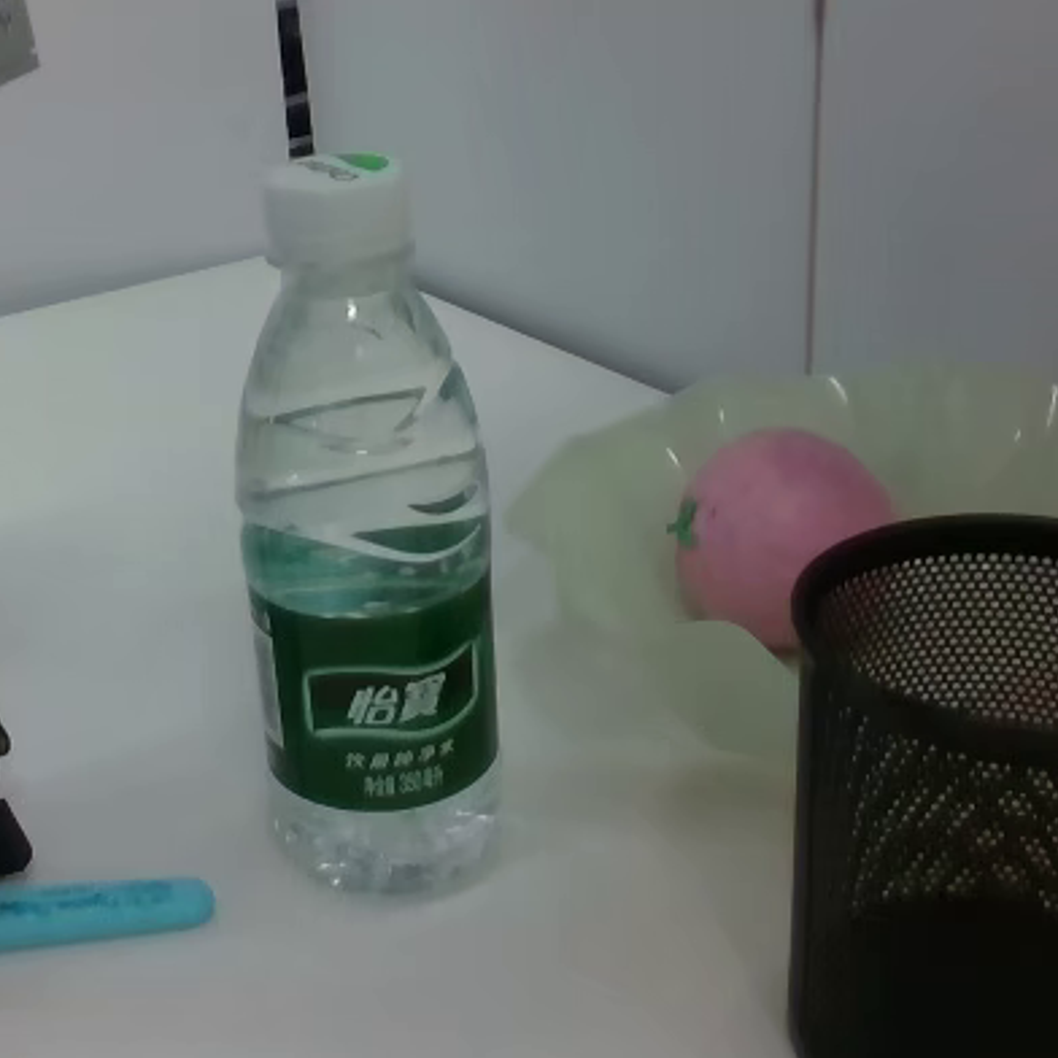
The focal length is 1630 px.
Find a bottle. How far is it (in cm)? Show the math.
Pixel: (360, 452)
Opposite edges: (243, 531), (486, 517)
Apparent size = √((486 - 243)² + (531 - 517)²) = 243 px
Actual size ≈ 5.6 cm
Distance from the camera = focal length × actual size / apparent size = 1630 × 5.6 / 243 = 37.6 cm
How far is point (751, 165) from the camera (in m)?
0.617
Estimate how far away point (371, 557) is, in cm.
36.4
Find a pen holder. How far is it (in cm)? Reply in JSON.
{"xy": [972, 767], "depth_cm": 27.8}
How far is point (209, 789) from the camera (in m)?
0.458
